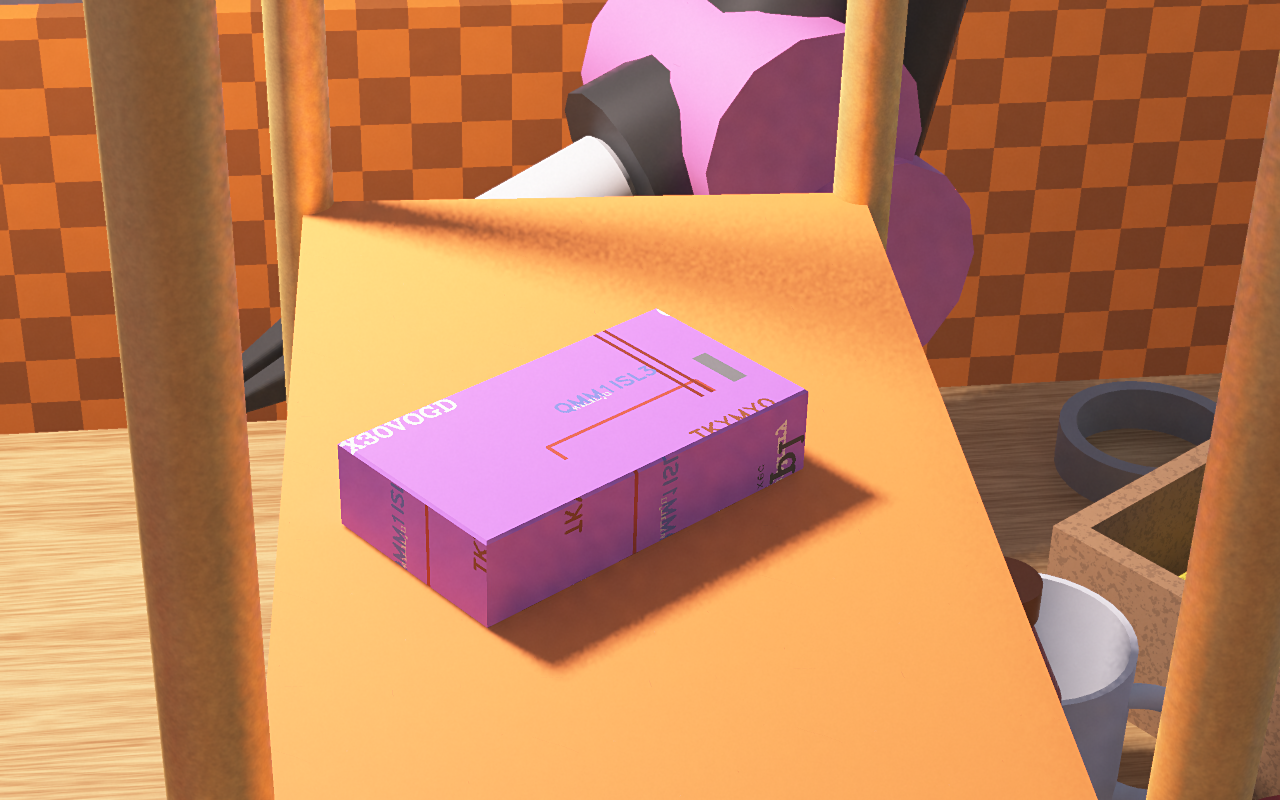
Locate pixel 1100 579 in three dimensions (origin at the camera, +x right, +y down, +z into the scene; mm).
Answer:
(198, 77, 998)

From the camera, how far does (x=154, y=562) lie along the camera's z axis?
411 millimetres

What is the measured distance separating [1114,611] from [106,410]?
2.179ft

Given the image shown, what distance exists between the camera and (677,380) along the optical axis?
0.65 meters

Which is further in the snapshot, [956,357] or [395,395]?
[956,357]

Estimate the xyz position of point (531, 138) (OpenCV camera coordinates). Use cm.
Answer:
(-6.1, -14.7, 130.6)

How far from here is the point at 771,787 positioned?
0.55 m

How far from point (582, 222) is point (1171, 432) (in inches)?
20.57

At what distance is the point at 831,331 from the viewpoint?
2.413 feet

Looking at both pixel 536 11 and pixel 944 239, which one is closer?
pixel 944 239

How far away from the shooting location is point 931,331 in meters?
1.06

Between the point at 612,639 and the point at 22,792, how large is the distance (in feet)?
1.47

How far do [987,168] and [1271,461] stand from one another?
0.95 metres

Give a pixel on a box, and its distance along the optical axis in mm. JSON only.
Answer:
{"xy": [570, 463], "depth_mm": 615}

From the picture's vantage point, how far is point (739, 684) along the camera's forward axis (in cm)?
58.0

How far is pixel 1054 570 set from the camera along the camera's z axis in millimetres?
1017

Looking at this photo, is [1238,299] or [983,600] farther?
[983,600]

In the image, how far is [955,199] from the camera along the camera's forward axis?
102.7 cm
